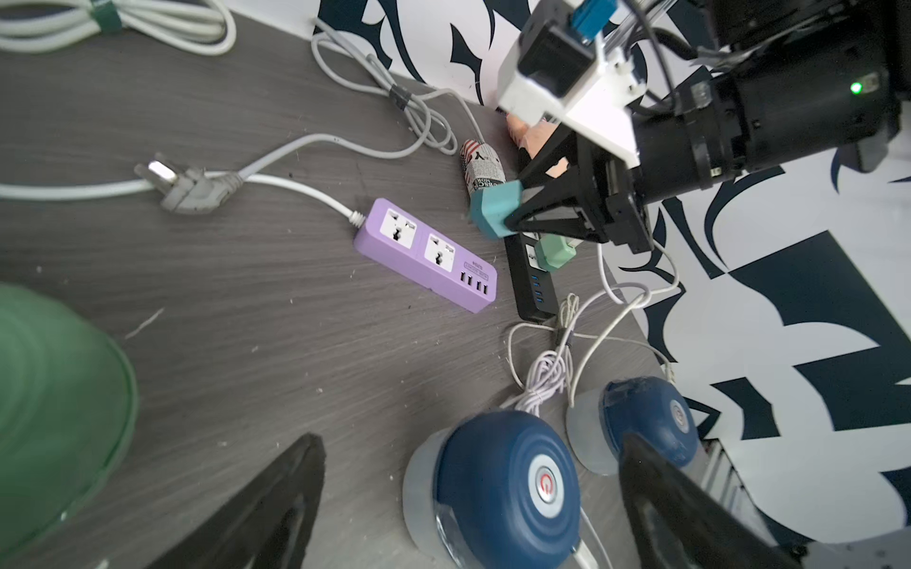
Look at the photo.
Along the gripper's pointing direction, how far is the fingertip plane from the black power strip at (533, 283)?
30.6 cm forward.

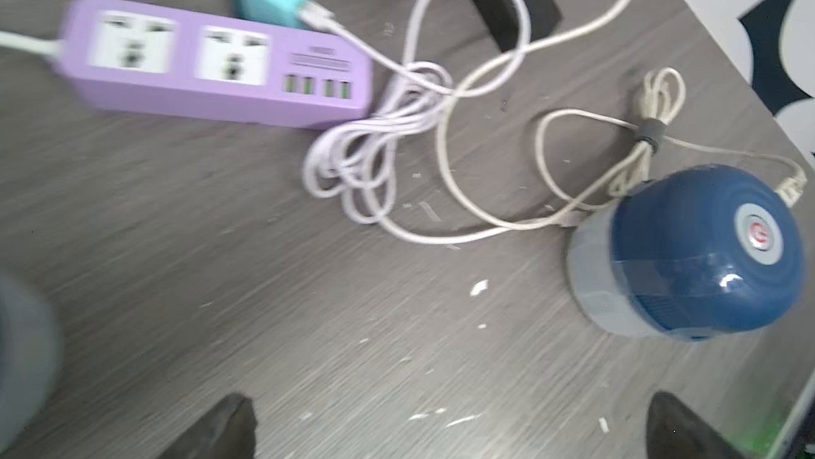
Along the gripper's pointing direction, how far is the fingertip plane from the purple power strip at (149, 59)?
16.6 cm forward.

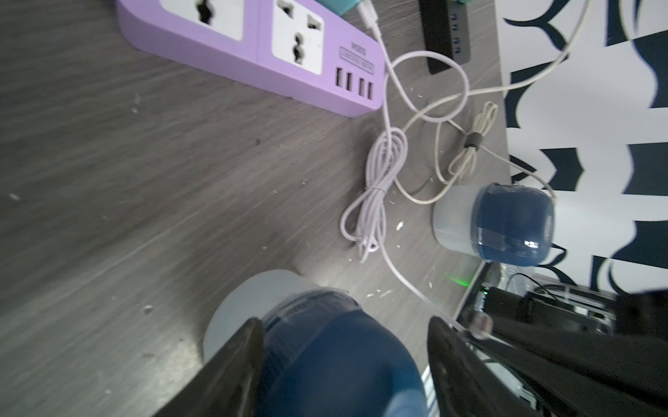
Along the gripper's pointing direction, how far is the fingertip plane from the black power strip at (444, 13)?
24.3 cm forward.

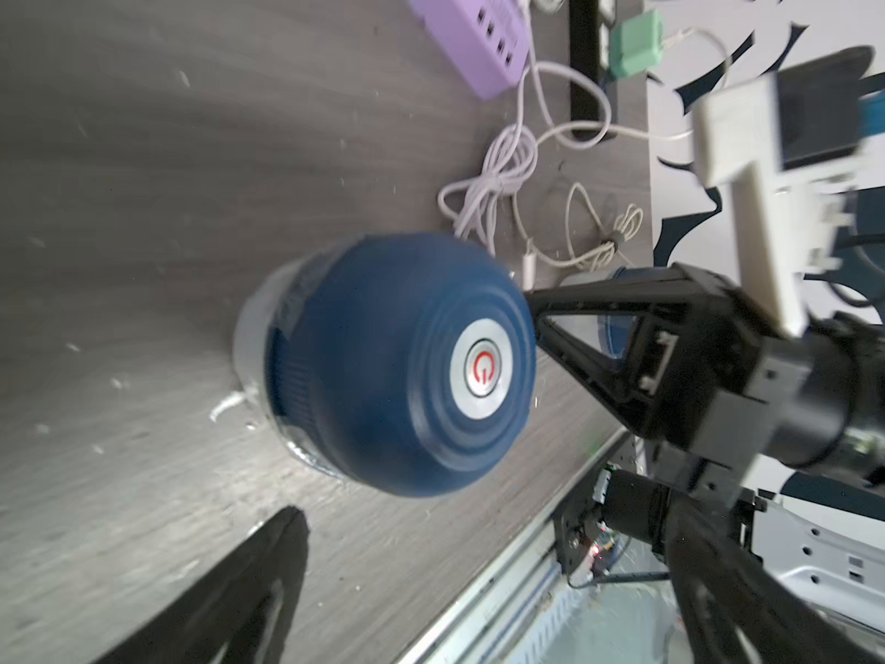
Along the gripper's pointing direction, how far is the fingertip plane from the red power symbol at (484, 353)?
3.3 cm forward.

